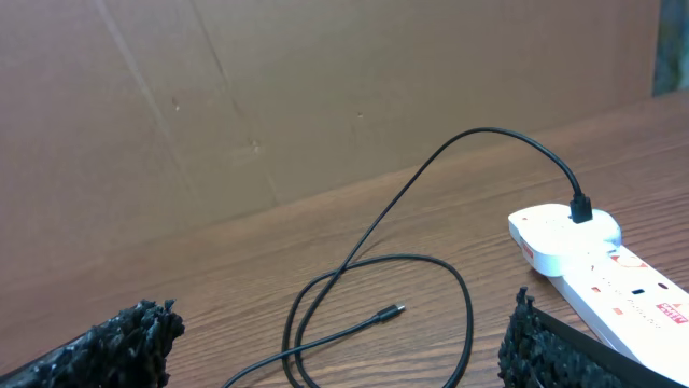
**Question:** Looking at this photo, what's the depth of the connector @ [579, 204]? Report lengths in cm.
**Answer:** 27.6

**Question:** Should the TCP slide left or right to align with the connector @ [579, 204]?
**Answer:** right

